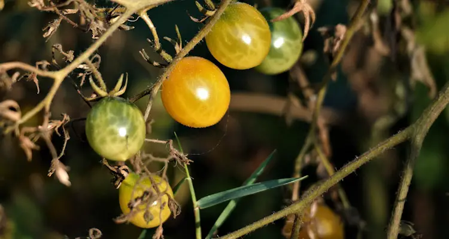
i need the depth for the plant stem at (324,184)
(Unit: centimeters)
28.7 cm
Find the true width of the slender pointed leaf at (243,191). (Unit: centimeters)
0.3 cm
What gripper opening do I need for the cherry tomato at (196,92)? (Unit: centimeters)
2.5 cm
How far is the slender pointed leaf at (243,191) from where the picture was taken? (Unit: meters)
0.287 m
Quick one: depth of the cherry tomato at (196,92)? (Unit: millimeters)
277 mm
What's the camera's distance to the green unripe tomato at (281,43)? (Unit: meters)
0.318 m
